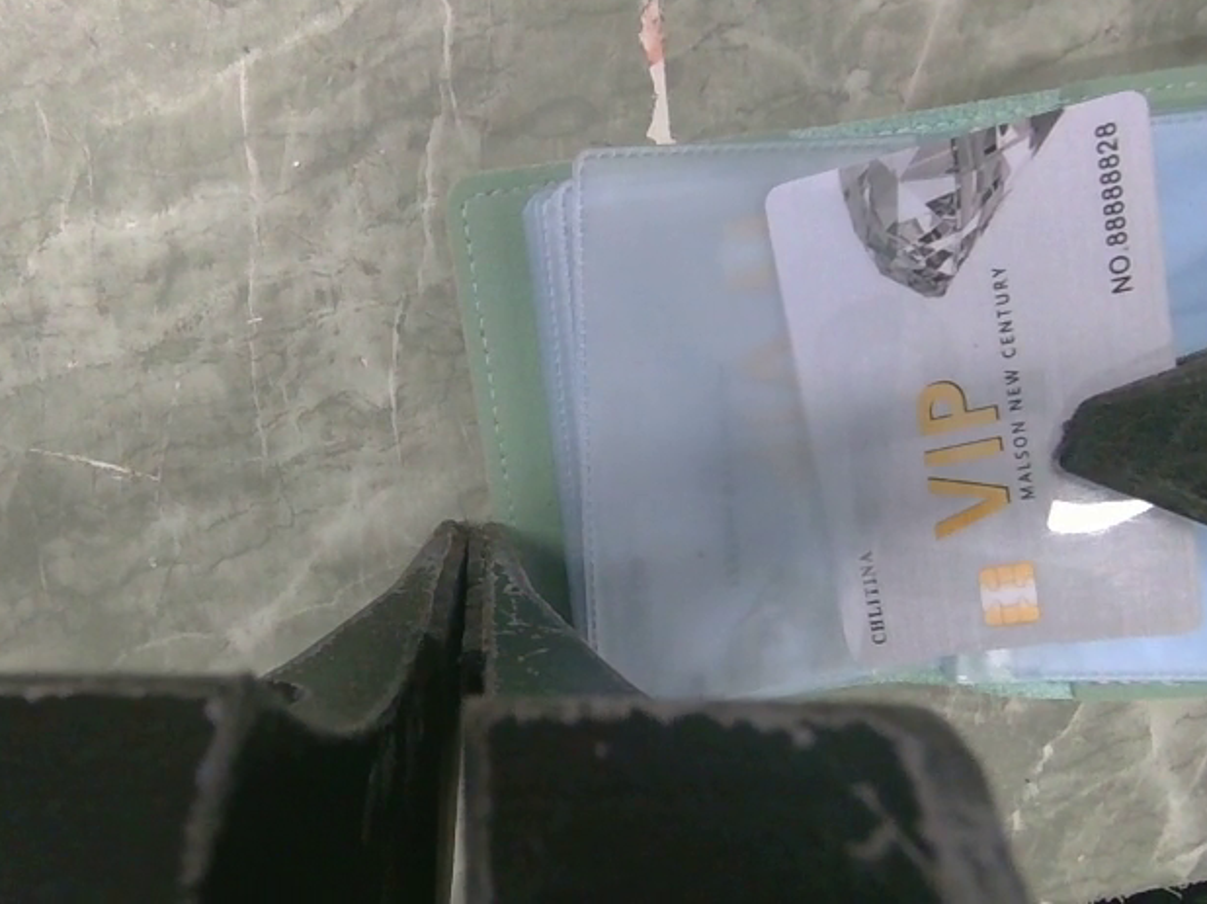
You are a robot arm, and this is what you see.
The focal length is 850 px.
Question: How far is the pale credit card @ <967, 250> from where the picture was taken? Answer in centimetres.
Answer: roughly 12.4 centimetres

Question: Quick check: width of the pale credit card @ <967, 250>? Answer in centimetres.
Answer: roughly 5.5 centimetres

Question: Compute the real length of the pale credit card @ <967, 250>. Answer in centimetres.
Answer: roughly 8.2 centimetres

